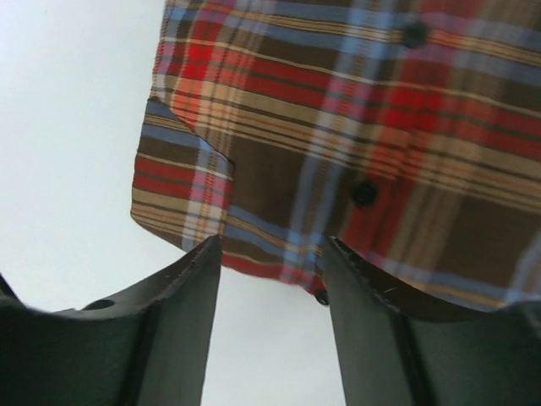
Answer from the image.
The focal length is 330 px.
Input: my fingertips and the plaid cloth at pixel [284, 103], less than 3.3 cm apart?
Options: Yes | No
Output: No
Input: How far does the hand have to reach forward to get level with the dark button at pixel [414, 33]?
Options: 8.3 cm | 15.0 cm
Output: 8.3 cm
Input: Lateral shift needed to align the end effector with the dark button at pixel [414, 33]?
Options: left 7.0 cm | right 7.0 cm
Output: right 7.0 cm
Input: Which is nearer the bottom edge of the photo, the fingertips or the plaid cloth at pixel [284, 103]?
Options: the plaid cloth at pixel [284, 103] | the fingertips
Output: the fingertips
